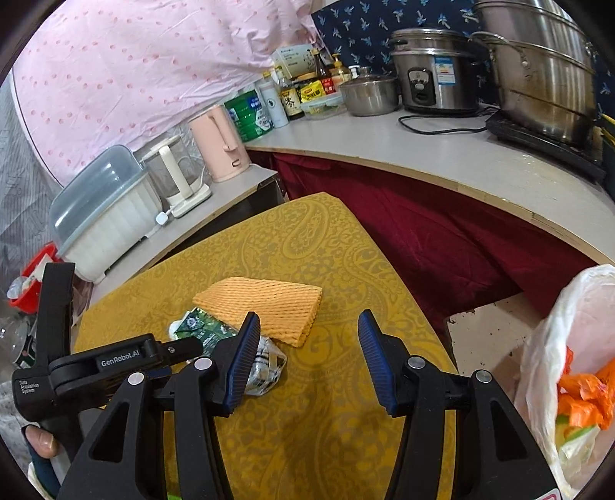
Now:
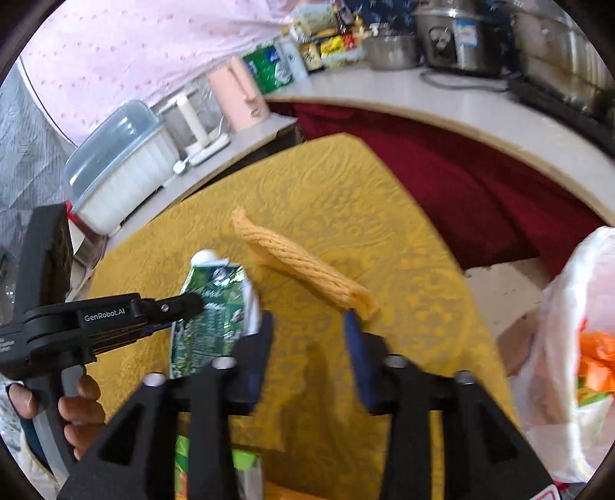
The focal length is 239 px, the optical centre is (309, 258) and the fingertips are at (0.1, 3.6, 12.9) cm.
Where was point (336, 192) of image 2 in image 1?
[316, 260]
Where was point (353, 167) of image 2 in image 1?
[332, 231]
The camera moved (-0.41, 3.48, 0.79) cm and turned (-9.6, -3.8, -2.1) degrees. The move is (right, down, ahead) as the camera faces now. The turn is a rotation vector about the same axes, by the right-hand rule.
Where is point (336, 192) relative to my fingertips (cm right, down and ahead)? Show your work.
In image 1: (316, 260)
Lens distortion: too large to triangulate
Depth ≈ 27.3 cm
Right of the camera ≈ 3.2 cm
Down from the camera ≈ -7.8 cm
From the fingertips = (right, down, depth) − fingertips = (3.2, -7.8, 27.3) − (0.1, 3.6, 12.9) = (3.1, -11.4, 14.4) cm
Between the fingers? no
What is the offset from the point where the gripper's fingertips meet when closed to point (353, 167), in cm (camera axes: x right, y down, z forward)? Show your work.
In image 1: (332, 231)
Lens distortion: too large to triangulate
Depth ≈ 29.3 cm
Right of the camera ≈ 5.8 cm
Down from the camera ≈ -11.9 cm
From the fingertips = (right, down, depth) − fingertips = (5.8, -11.9, 29.3) − (0.1, 3.6, 12.9) = (5.7, -15.5, 16.4) cm
Between the fingers? no
